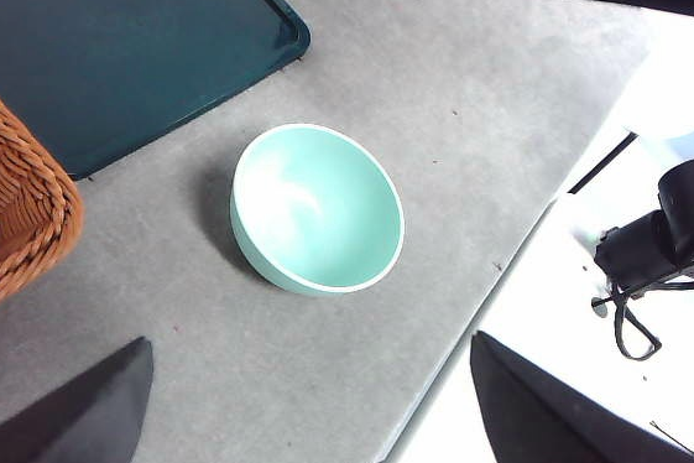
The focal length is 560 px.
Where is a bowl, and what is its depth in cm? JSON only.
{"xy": [317, 207], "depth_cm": 42.9}
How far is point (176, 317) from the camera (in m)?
0.34
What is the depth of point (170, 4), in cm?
45.0
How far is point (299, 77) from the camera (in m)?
0.48
